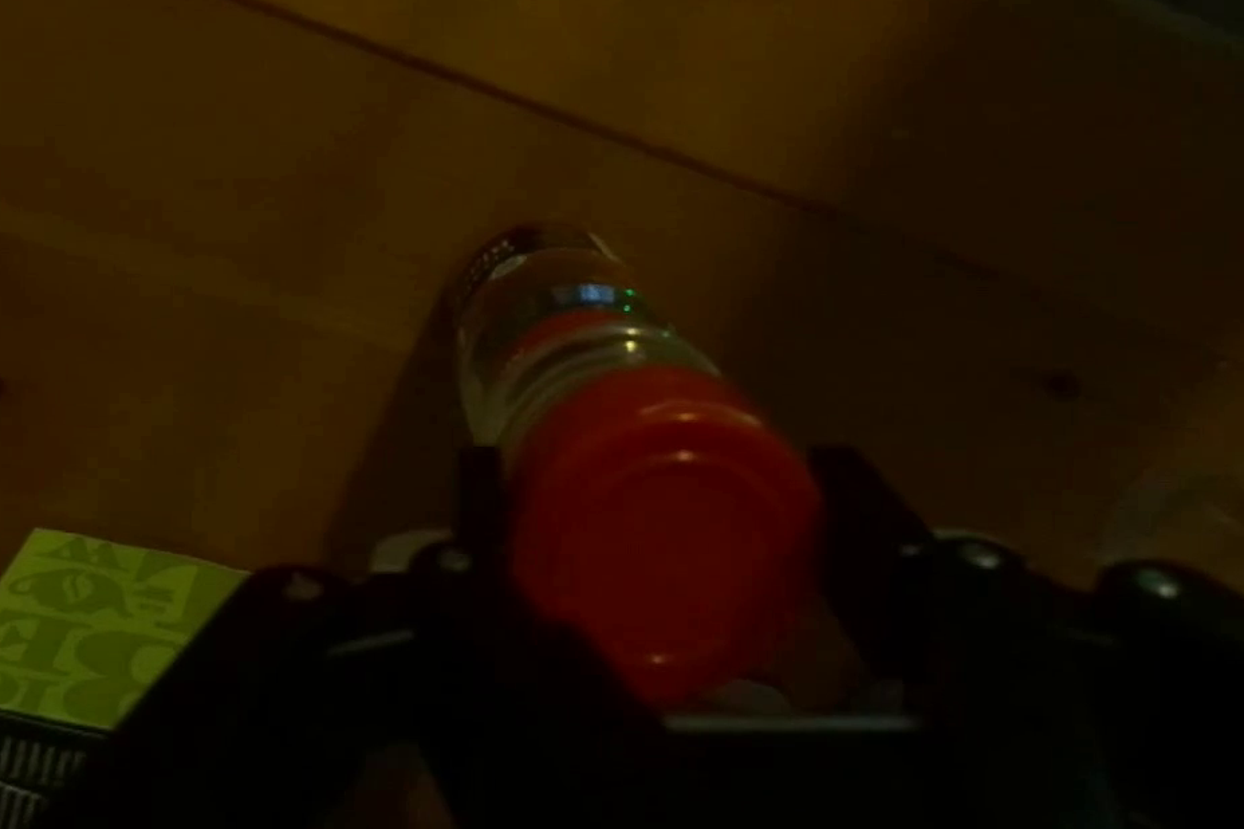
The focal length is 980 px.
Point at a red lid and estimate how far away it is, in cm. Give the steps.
Position in the image: (666, 496)
Endpoints: (549, 411), (780, 643)
Apparent size = sqrt((780 - 549)**2 + (643 - 411)**2) = 327 px
Physical size ~ 5.2 cm
Distance from the camera = focal length * physical size / apparent size = 980 * 5.2 / 327 = 15.6 cm
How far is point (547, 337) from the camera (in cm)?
19.1
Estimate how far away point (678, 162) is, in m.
0.279
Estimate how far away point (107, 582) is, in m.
0.277
